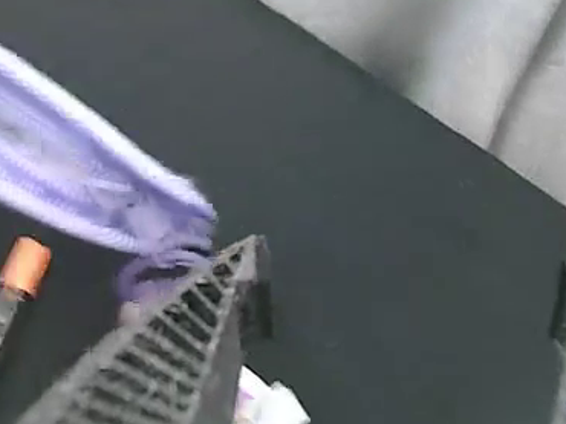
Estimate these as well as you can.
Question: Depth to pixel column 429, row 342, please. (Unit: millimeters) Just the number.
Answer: 334

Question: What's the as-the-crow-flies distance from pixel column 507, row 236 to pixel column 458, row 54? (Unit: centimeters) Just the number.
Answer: 16.7

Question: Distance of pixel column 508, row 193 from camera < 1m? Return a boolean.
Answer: true

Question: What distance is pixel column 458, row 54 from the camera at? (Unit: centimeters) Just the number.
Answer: 49.7

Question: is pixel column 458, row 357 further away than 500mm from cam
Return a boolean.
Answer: false

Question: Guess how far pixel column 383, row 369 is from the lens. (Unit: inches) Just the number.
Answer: 12.5

